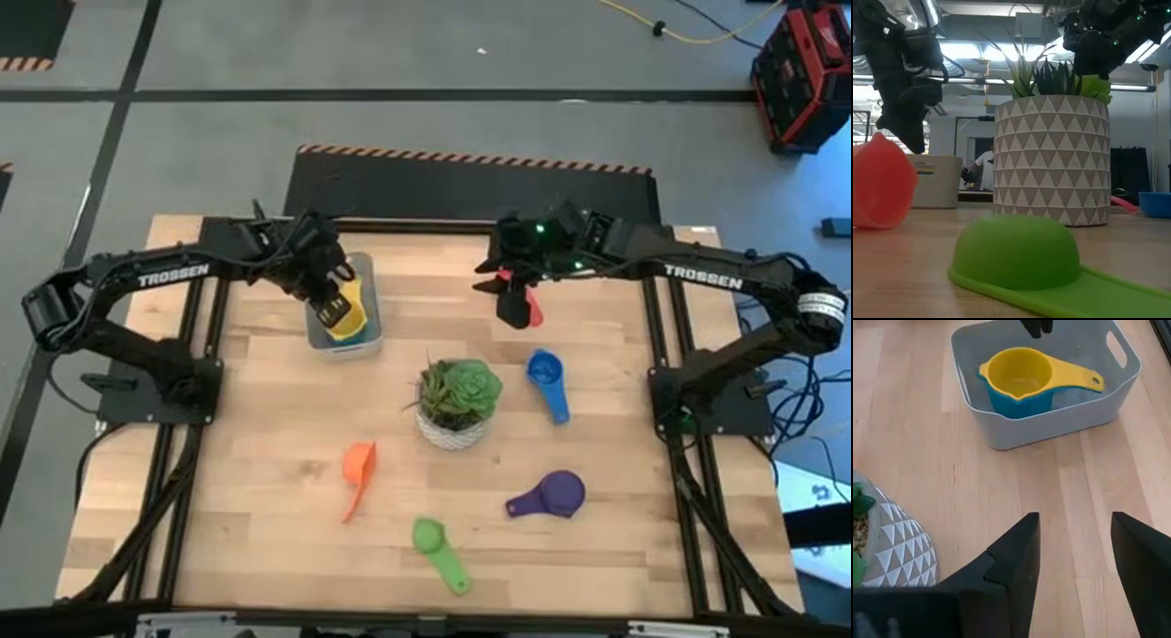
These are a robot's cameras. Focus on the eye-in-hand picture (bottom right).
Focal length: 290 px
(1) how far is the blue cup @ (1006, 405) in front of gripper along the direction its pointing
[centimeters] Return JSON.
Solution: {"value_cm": 23.9}
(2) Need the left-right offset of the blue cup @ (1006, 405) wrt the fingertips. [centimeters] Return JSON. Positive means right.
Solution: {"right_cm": -6.2}
